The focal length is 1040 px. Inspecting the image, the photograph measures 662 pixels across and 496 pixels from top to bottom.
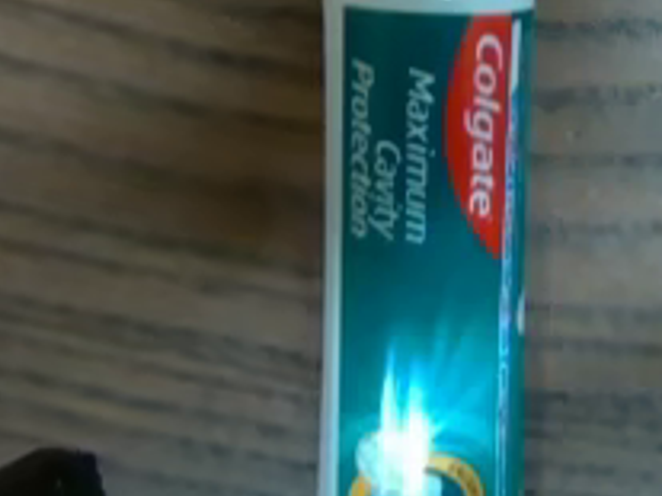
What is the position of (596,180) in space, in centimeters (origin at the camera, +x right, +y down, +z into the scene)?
(3.2, -0.8, 12.2)

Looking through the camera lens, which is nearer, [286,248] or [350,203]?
[350,203]

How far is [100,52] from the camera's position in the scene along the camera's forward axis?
13.2 cm

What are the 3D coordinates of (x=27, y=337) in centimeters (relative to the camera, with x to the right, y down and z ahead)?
(-3.7, 1.1, 14.3)

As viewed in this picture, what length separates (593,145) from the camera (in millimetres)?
121

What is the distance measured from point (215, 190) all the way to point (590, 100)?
0.05m

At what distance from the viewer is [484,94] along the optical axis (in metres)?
0.10

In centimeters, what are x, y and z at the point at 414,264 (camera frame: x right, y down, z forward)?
(0.9, 0.2, 10.9)

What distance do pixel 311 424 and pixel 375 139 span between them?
47mm

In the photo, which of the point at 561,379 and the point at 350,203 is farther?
the point at 561,379

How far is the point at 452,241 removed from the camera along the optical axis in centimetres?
10.8

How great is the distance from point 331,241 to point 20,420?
5.5 cm

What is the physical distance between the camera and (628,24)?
0.384 feet

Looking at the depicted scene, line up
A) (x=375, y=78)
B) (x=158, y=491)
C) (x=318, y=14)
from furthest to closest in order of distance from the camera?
(x=158, y=491) → (x=318, y=14) → (x=375, y=78)

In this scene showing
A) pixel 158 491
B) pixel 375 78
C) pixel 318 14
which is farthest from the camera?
pixel 158 491

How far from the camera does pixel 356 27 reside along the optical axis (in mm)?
103

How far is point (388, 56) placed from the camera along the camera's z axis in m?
0.10

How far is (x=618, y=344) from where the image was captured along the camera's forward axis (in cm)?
12.7

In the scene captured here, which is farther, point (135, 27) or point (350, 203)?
point (135, 27)

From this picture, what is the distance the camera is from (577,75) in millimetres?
120

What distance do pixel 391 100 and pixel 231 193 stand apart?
3.5 centimetres

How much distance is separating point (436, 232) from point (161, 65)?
44mm

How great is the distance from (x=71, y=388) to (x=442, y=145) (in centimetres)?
6.4
